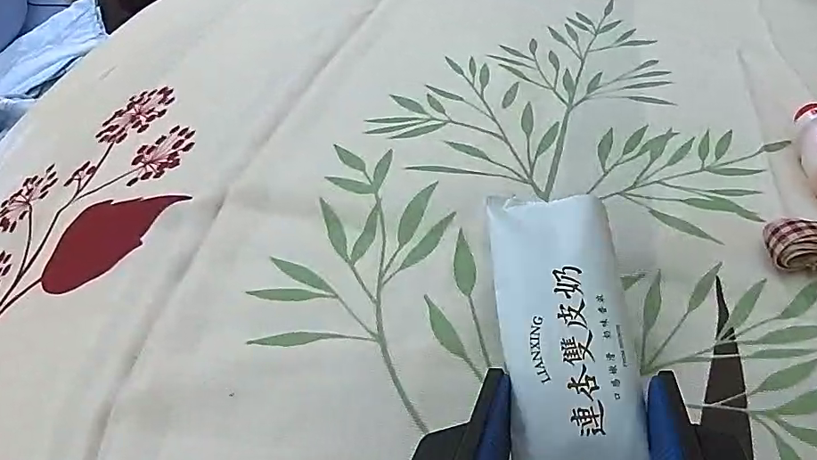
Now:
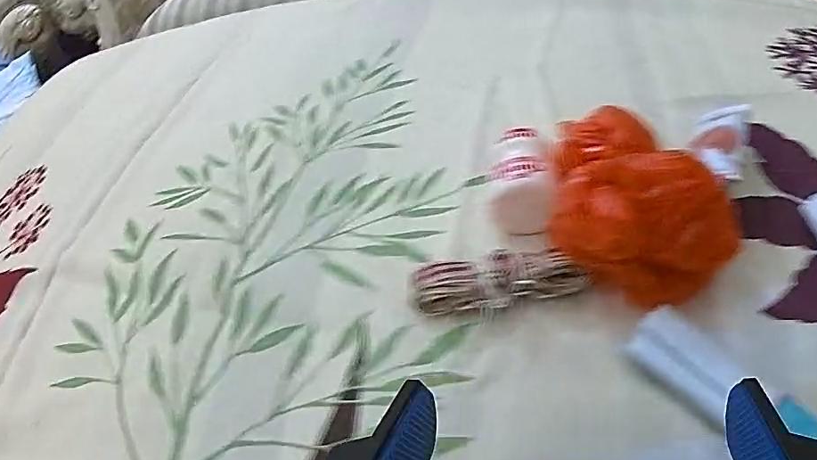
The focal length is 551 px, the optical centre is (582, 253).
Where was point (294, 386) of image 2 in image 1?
[658, 339]
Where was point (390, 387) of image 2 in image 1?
[766, 340]
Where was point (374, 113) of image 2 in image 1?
[628, 68]
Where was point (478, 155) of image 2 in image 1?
[762, 122]
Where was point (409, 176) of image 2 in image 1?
[699, 133]
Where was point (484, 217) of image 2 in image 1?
[792, 183]
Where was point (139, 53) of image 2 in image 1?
out of view
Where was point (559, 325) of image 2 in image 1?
out of view
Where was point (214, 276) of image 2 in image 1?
hidden
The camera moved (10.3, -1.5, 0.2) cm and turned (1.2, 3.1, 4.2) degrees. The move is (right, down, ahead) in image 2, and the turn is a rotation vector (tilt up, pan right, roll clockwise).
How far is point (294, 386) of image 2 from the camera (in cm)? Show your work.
Same point in image 1: (658, 339)
Lens distortion: too large to triangulate
Depth by eye ≈ 14.9 cm
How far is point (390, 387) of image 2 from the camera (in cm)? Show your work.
Same point in image 1: (766, 340)
Lens distortion: too large to triangulate
Depth by eye ≈ 15.1 cm
